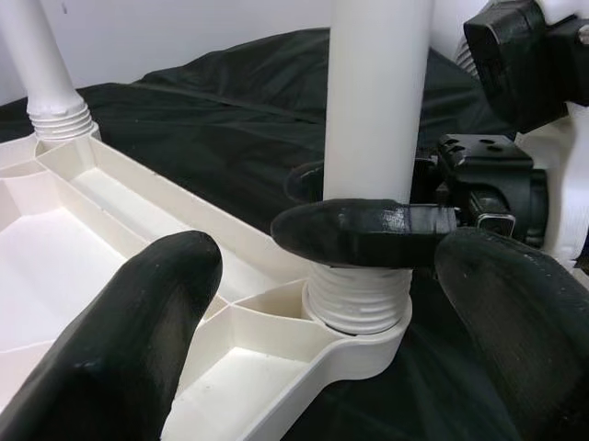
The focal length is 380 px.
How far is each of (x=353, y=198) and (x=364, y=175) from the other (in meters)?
0.012

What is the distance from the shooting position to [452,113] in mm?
512

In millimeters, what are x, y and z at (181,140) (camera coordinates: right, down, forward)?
(-144, -94, 456)

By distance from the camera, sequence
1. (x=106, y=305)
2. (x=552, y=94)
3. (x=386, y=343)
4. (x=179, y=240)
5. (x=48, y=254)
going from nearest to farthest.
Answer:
(x=106, y=305)
(x=179, y=240)
(x=552, y=94)
(x=386, y=343)
(x=48, y=254)

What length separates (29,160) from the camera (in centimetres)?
32.0

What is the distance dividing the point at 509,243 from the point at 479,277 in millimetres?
11

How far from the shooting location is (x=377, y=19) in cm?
13.6

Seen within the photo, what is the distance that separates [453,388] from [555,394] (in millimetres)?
158

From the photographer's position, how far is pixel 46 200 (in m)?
0.309

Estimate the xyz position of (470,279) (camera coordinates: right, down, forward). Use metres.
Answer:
(0.038, 0.014, 0.084)

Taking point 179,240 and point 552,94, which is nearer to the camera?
point 179,240

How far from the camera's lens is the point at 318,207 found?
0.154 meters

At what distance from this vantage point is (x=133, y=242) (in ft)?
0.854

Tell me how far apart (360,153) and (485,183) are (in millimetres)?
52

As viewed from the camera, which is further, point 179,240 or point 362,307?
point 362,307

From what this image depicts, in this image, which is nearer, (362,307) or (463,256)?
(463,256)

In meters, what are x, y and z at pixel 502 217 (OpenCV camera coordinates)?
(0.077, 0.000, 0.145)

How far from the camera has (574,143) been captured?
0.466ft

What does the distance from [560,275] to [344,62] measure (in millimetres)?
111

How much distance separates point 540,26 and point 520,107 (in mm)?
27

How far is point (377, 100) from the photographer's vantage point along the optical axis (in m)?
0.148

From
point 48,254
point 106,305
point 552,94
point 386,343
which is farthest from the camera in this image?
point 48,254

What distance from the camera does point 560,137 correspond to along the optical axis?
5.84 inches
